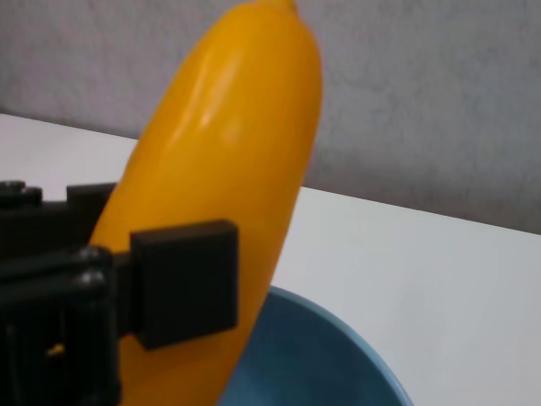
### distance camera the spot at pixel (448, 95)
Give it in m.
0.458 m.

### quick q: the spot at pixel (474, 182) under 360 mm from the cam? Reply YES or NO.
NO.

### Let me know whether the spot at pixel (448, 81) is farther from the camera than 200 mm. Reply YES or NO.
YES.

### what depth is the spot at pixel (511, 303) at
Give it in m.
0.402 m.

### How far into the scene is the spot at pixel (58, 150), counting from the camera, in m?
0.656 m.

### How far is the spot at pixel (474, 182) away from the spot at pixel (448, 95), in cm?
8.6 cm.

